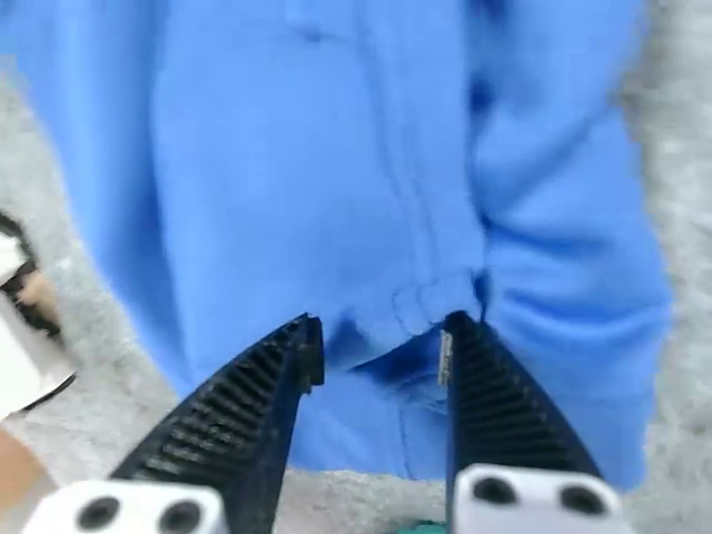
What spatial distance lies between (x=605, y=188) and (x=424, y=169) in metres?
0.035

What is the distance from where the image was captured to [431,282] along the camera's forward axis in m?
0.121

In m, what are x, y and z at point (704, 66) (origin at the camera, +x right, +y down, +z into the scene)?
(0.065, -0.036, 0.092)

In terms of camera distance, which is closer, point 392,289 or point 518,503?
point 518,503

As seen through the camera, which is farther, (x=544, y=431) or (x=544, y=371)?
(x=544, y=371)

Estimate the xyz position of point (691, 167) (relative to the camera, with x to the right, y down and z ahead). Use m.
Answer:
(0.068, -0.019, 0.101)

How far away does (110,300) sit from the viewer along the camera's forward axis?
0.191m

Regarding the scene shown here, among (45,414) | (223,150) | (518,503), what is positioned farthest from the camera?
(45,414)

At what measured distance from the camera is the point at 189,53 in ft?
0.379

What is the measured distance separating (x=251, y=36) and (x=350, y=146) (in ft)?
0.103

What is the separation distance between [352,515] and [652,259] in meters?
0.166

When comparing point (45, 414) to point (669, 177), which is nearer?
point (669, 177)

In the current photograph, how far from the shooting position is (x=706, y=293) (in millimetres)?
113

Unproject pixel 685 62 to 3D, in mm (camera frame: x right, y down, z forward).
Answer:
(62, -36, 93)

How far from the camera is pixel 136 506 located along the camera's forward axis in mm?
73

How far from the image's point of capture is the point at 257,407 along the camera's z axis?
9.9 cm

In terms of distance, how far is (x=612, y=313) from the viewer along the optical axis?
10.4 cm

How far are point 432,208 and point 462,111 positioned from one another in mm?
22

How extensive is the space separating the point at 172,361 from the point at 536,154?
13.0 cm

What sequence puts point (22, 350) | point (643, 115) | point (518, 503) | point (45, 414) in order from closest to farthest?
point (518, 503) → point (643, 115) → point (22, 350) → point (45, 414)

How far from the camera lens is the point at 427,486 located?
0.183 metres

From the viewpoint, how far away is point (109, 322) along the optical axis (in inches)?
7.81

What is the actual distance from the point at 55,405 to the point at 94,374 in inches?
1.91
